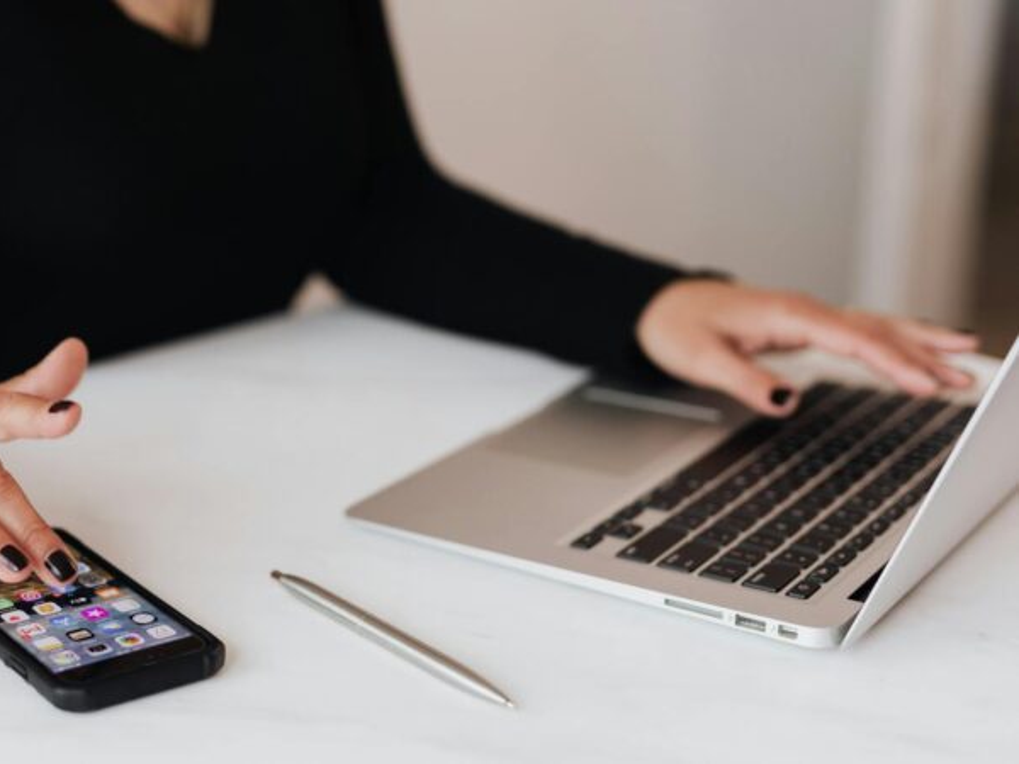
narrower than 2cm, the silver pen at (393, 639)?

Yes.

